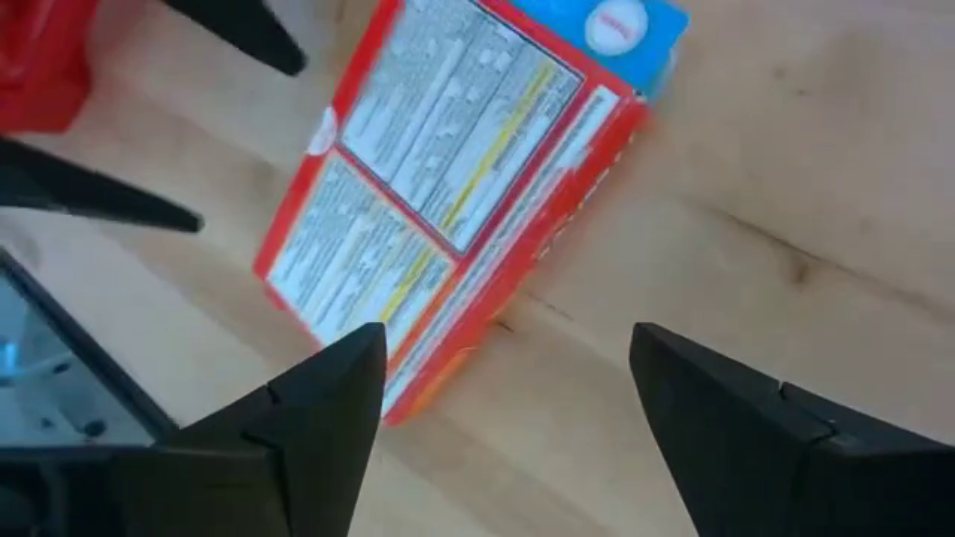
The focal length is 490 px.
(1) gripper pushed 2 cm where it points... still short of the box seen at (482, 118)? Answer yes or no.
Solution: Yes.
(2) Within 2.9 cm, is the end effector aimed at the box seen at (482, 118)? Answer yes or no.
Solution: No.
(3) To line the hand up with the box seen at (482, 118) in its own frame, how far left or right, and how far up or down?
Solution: 0.9 cm to the left and 4.8 cm up.
